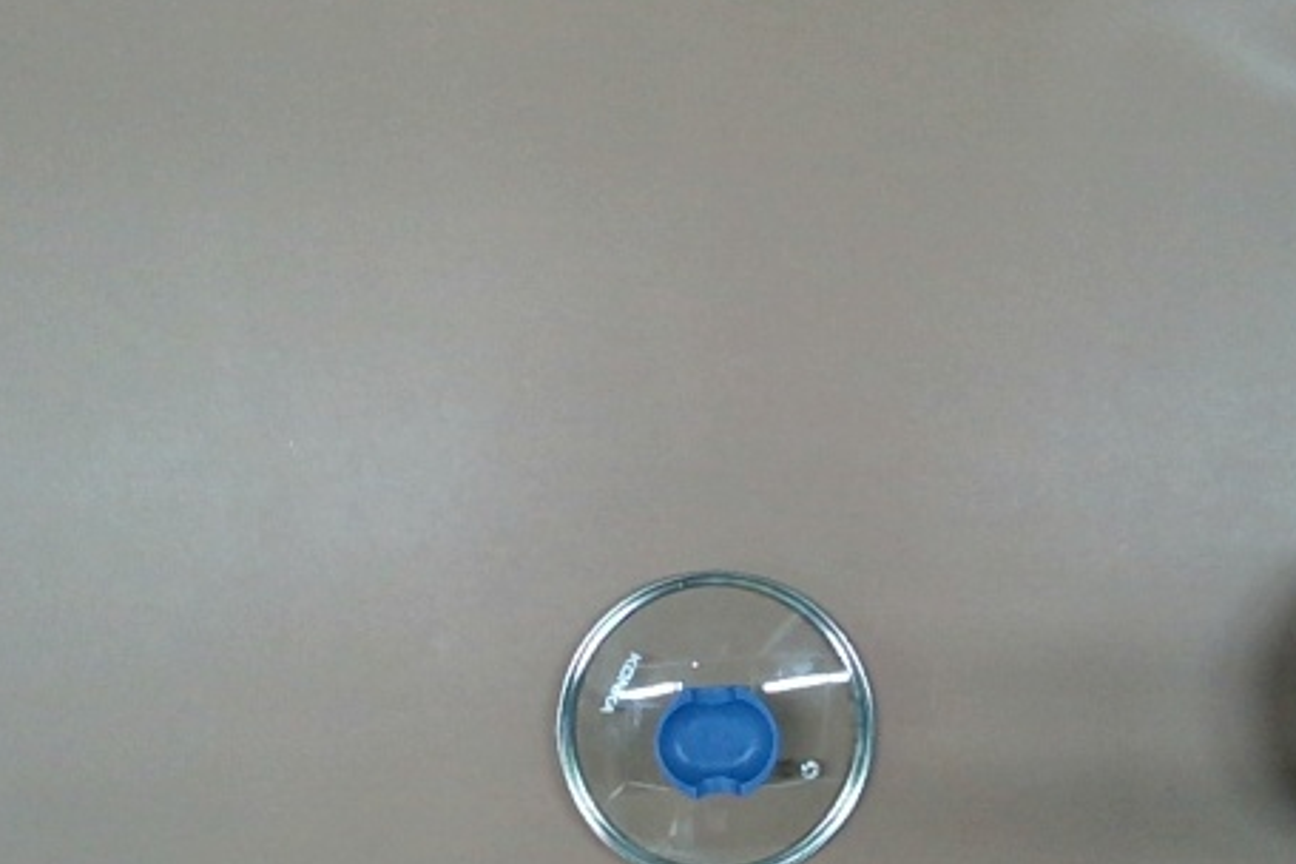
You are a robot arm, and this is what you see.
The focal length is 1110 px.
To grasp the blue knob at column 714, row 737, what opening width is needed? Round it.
6cm

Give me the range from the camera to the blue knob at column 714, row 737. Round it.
55cm

